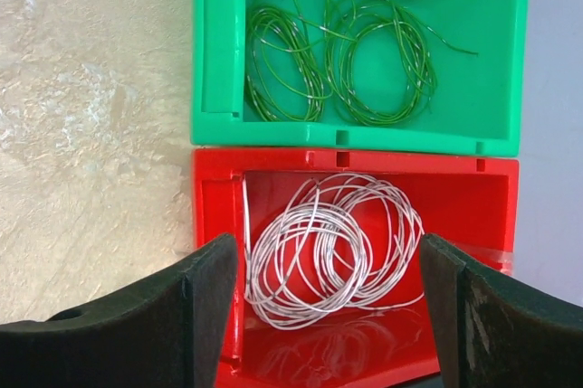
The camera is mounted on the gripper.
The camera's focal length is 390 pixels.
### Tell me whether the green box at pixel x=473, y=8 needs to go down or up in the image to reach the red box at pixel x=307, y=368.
down

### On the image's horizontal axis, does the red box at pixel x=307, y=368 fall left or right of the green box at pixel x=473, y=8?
left

